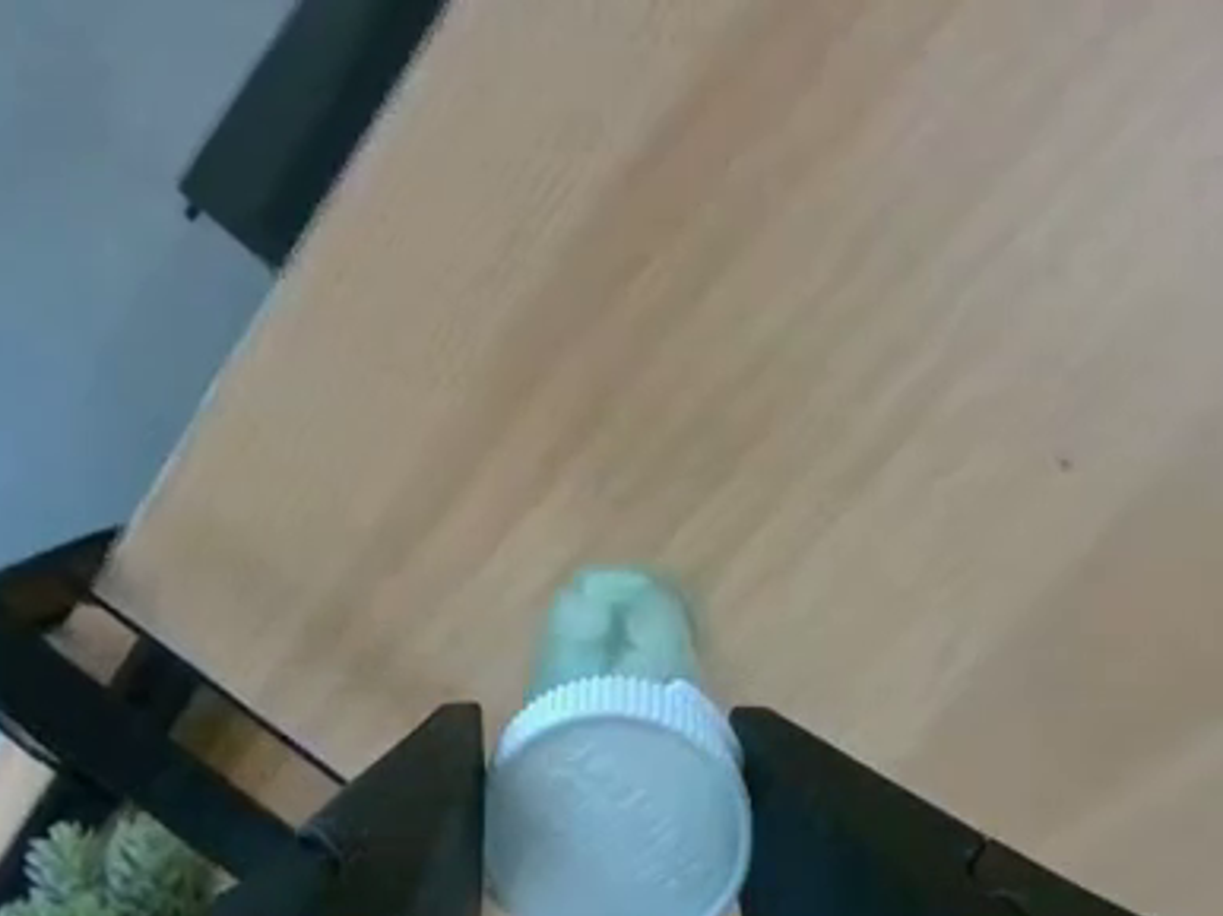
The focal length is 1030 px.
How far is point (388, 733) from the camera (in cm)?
16.8
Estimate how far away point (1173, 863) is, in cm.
15.4
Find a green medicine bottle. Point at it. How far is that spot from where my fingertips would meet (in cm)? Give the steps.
Where the fingertips would meet: pixel (625, 759), depth ≈ 11.0 cm
Green medicine bottle: pixel (613, 619), depth ≈ 14.8 cm
Ahead = object depth - fingertip depth = 14.8 - 11.0 = 3.8 cm
Right of the fingertips ≈ 0.2 cm
Down from the fingertips ≈ -1.3 cm
Total distance = √(ahead² + right² + down²) = √(3.8² + 0.2² + (-1.3)²) = 4.0 cm
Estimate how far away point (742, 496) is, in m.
0.152
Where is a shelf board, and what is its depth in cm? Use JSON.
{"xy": [939, 378], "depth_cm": 14.4}
